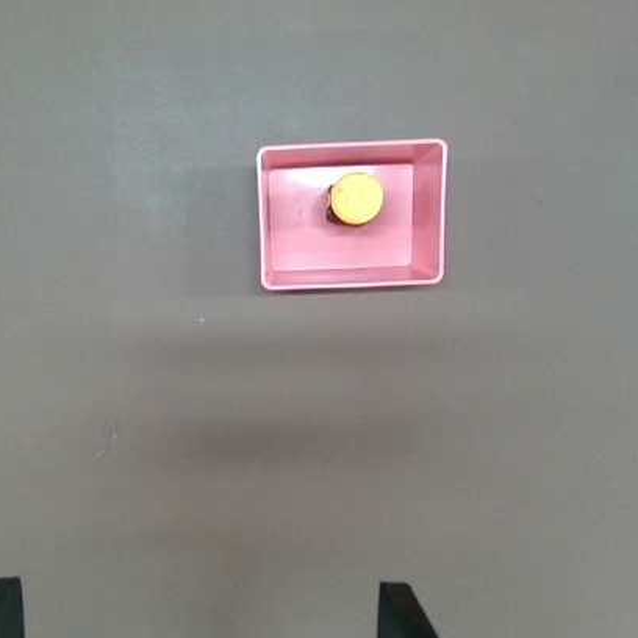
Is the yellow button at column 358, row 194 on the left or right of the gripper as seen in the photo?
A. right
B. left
A
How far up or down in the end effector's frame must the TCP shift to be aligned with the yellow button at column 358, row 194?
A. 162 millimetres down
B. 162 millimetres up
B
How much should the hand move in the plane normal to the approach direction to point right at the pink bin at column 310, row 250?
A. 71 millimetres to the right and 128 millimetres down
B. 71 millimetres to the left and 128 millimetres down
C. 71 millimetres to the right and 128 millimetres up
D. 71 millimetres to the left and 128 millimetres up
C
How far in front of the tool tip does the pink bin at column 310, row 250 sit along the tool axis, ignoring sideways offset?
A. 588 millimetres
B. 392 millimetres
B
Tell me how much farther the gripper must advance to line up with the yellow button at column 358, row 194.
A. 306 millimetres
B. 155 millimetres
A
